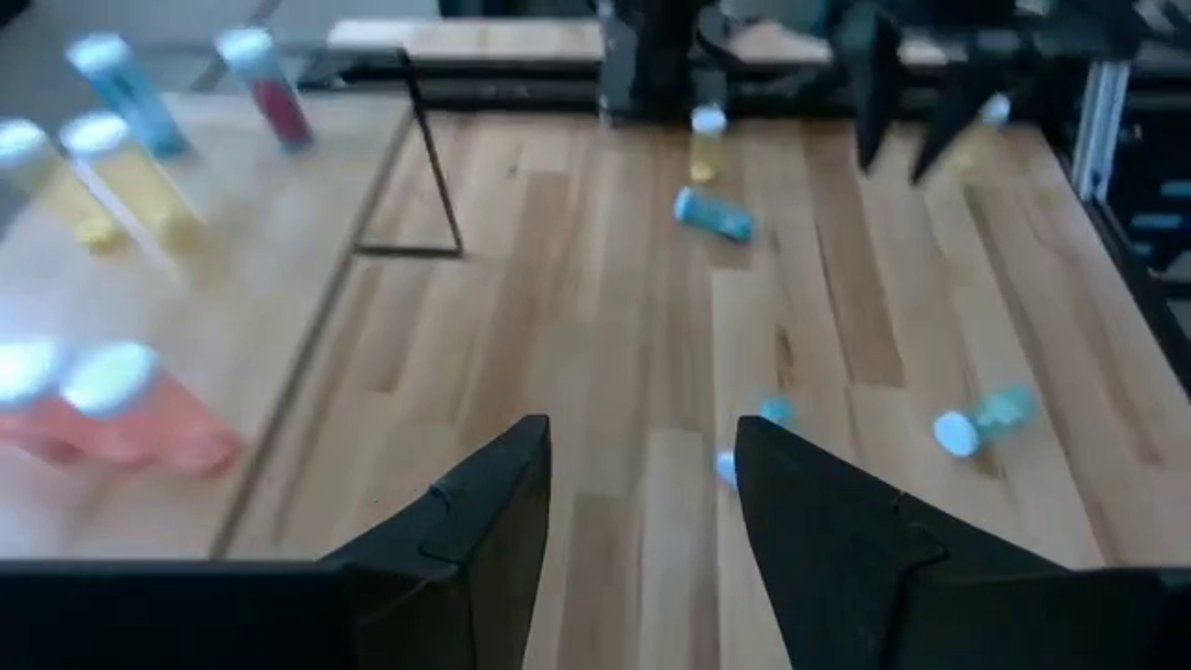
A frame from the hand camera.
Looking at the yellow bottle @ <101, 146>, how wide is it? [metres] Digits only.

0.024

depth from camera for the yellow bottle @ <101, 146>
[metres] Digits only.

0.269

